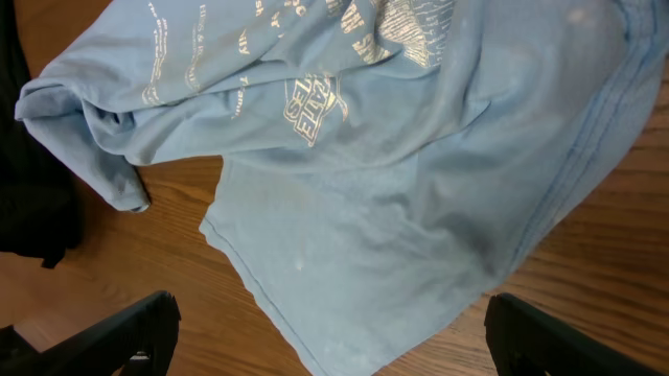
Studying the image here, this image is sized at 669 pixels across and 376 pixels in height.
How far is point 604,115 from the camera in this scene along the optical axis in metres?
0.158

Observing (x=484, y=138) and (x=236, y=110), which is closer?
(x=484, y=138)

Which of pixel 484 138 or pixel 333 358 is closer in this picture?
pixel 484 138

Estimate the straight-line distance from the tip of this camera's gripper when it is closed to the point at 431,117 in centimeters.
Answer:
13.4

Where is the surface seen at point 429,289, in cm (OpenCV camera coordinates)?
(6.4, 6.7, 22.1)

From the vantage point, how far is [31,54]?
477mm

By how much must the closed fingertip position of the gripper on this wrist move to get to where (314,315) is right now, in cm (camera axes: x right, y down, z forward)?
(-1.4, 7.2, 18.4)

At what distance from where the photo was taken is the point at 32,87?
31.5 centimetres

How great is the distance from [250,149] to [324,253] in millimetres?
100

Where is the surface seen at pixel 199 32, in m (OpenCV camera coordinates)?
(-0.104, -0.121, 0.265)

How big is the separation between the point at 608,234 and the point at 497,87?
9.2cm

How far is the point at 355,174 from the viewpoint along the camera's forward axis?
9.29 inches

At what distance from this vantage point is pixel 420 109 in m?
0.200

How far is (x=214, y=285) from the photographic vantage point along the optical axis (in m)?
0.345

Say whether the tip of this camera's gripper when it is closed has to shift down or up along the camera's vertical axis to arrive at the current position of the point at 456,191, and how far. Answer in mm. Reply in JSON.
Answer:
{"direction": "up", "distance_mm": 32}

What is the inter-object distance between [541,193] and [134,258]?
443 mm

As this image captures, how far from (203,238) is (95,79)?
181 mm

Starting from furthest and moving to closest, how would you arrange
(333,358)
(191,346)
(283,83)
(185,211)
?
1. (191,346)
2. (185,211)
3. (333,358)
4. (283,83)

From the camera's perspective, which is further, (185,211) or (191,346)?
(191,346)

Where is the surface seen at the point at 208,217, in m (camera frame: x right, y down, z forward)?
(-0.117, 0.030, 0.324)

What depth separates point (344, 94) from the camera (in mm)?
228

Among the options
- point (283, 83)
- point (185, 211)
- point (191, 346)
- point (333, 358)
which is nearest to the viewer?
point (283, 83)

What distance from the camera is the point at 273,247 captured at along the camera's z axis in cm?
28.9

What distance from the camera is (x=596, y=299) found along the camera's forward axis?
17.3 cm

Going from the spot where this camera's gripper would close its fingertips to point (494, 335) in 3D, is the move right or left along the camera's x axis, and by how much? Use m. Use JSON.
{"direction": "right", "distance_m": 0.045}

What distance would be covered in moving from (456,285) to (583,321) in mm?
65
